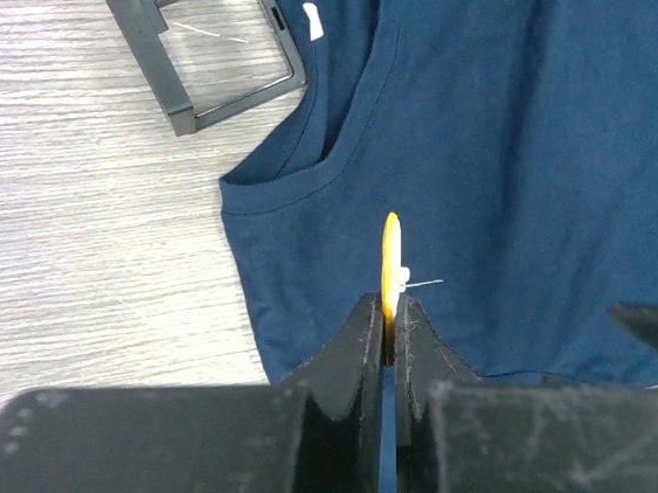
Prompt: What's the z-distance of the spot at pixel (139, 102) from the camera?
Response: roughly 27.0 cm

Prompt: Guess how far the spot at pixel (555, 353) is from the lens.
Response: roughly 30.4 cm

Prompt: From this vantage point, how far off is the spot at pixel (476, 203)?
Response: roughly 28.8 cm

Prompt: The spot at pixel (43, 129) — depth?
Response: roughly 26.8 cm

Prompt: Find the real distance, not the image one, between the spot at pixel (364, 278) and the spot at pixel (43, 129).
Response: roughly 17.8 cm

